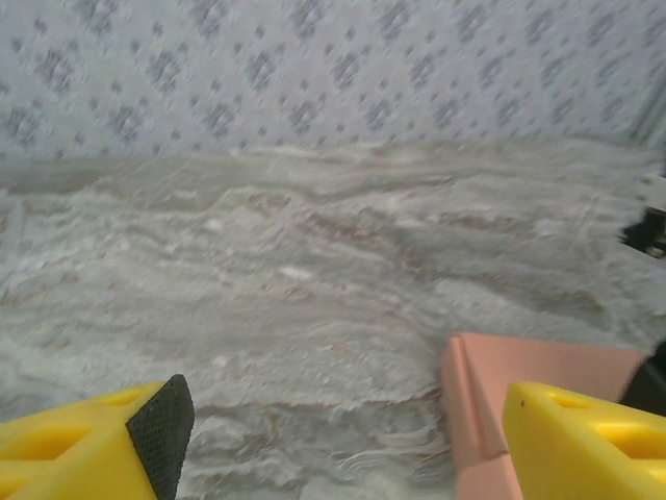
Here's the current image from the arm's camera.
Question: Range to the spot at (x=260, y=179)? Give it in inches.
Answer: Maybe 20.2 inches.

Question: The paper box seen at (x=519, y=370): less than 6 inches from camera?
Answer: nope

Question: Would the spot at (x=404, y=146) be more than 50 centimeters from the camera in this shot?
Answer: yep

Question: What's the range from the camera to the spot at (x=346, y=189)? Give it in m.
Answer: The depth is 0.514 meters.

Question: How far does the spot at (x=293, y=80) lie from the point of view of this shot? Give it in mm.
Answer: It's 542 millimeters away.

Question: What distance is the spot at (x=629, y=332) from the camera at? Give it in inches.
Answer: 14.8 inches, roughly.

